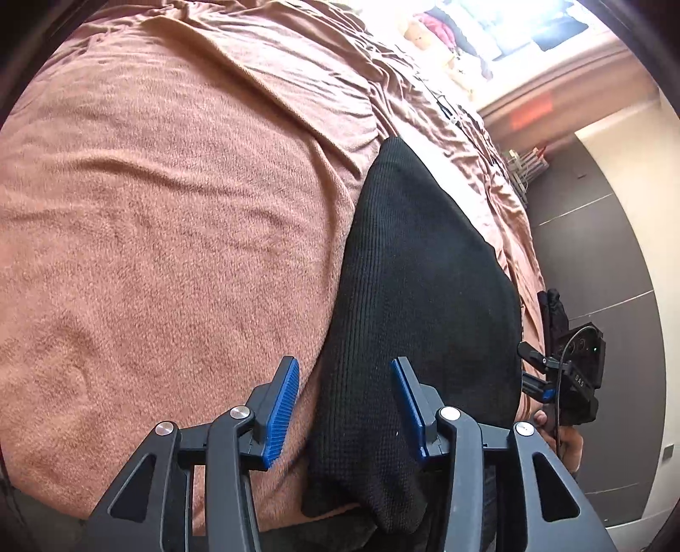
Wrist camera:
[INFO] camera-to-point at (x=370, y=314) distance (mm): 155
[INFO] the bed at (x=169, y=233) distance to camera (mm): 110
